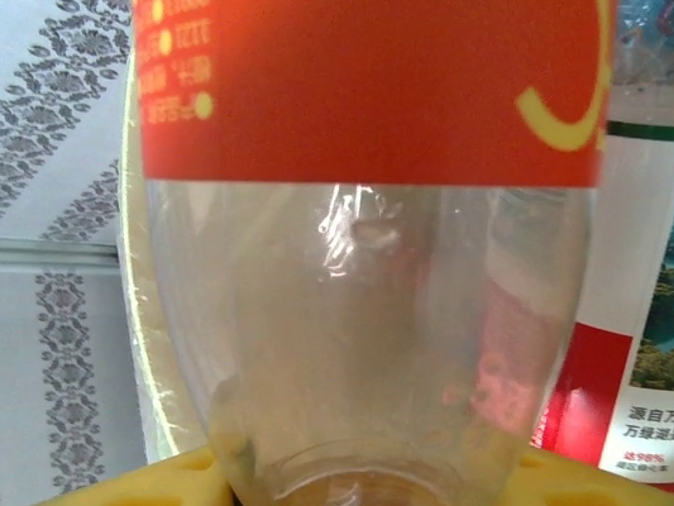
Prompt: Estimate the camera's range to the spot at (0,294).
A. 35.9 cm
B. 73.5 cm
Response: B

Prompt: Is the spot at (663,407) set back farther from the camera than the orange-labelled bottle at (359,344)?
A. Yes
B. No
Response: A

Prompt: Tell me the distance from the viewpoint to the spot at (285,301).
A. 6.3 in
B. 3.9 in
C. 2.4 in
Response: C

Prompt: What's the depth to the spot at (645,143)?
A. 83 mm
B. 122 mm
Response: A

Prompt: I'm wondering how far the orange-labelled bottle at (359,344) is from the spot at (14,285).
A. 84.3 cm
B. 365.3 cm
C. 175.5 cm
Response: A

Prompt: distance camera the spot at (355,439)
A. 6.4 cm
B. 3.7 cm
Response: A

